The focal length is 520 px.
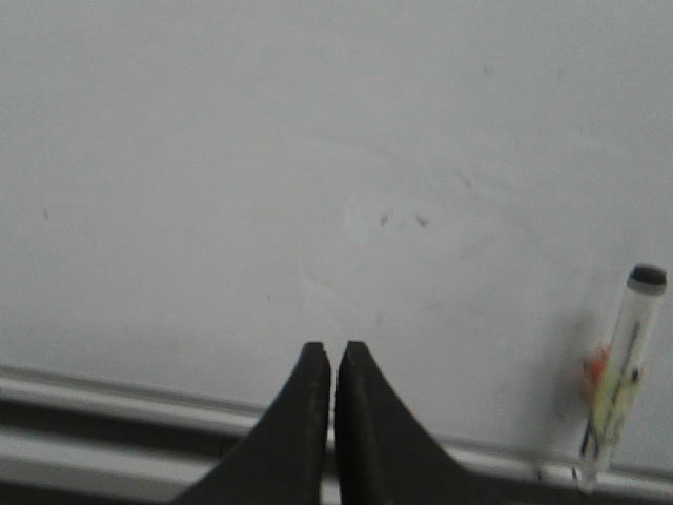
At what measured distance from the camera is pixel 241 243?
0.779ft

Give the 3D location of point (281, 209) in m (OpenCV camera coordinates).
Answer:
(-0.025, -0.010, 0.233)

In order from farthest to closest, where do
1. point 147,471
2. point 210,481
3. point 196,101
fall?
point 147,471 > point 196,101 > point 210,481

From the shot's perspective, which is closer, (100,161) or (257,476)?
(257,476)

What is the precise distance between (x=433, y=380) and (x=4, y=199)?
0.713ft

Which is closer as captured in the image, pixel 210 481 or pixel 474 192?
pixel 210 481

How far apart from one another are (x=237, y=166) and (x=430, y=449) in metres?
0.17

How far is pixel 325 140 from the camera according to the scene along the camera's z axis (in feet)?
0.73

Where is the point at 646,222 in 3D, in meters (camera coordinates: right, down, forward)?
(0.143, -0.004, 0.242)

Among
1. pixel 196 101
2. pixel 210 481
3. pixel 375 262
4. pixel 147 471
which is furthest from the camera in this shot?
pixel 147 471

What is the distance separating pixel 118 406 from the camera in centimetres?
26.1

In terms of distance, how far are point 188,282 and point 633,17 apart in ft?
0.73

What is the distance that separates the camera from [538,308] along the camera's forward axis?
255mm

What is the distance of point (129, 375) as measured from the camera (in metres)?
0.26

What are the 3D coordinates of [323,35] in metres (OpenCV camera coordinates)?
(-0.006, -0.080, 0.212)

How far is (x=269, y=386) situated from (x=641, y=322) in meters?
0.18

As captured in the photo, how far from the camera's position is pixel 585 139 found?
228 millimetres

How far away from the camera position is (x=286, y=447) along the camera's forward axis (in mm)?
73

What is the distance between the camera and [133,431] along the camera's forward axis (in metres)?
0.28

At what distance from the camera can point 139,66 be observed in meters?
0.21

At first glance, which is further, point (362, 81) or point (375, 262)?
point (375, 262)

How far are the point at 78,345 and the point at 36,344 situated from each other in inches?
0.77

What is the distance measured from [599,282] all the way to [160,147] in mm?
213
